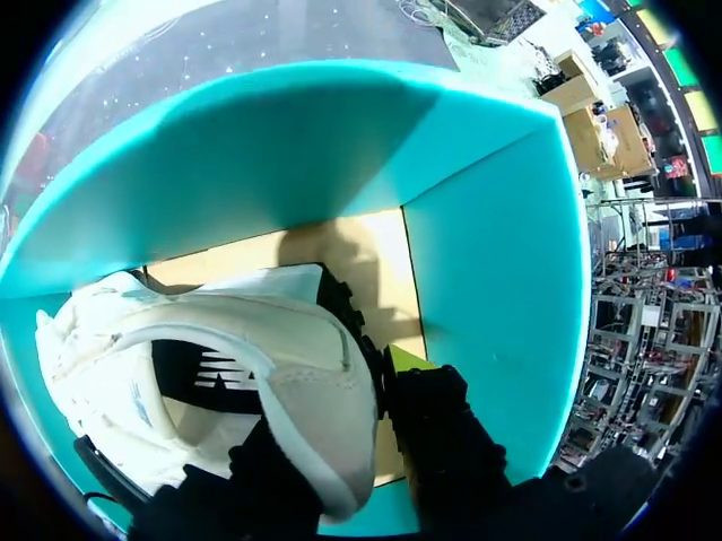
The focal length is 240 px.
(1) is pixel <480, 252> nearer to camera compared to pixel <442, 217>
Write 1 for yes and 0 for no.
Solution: 1
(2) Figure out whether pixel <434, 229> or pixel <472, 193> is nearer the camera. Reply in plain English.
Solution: Checking pixel <472, 193> against pixel <434, 229>, the one with less depth is pixel <472, 193>.
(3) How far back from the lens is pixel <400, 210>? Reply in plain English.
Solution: The depth of pixel <400, 210> is 0.174 metres.
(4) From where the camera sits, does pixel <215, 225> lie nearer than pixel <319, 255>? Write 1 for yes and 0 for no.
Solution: 1
